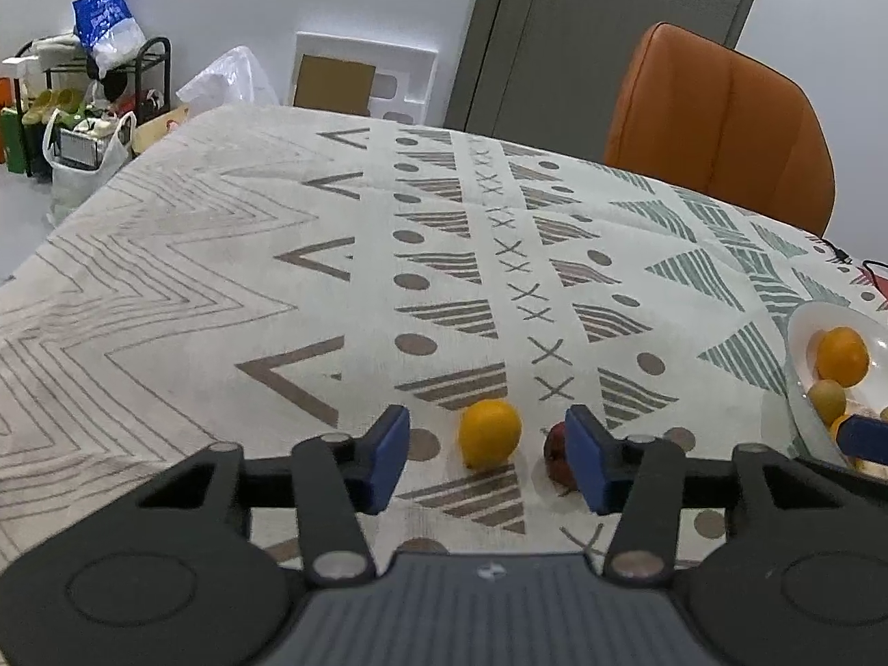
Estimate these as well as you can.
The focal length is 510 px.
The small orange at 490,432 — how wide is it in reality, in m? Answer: Close to 0.024 m.
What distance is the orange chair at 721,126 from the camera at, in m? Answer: Roughly 0.728 m from the viewpoint.
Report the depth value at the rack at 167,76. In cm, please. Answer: I'd estimate 134.1 cm.
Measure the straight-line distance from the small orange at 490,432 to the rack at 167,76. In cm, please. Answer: The distance is about 177.2 cm.
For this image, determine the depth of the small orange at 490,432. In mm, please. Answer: It's 184 mm away.
